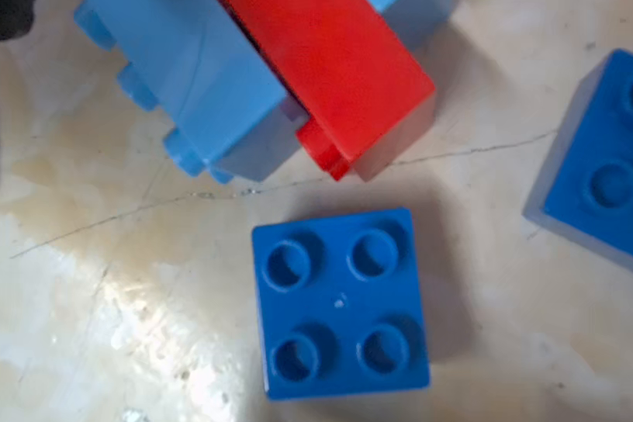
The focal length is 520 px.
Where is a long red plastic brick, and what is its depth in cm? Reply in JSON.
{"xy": [324, 39], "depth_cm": 9.3}
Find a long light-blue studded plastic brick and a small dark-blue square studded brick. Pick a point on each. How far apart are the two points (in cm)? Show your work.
Long light-blue studded plastic brick: at (195, 71), depth ≈ 9.5 cm
Small dark-blue square studded brick: at (334, 268), depth ≈ 10.1 cm
Gap in the image plane ≈ 4.3 cm
Depth gap = 10.1 − 9.5 = 0.6 cm
Total distance = √(gap in the image plane² + depth gap²) = √(4.3² + 0.6²) = 4.3 cm
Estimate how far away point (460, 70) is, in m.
0.120
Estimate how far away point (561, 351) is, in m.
0.111
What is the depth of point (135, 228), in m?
0.129
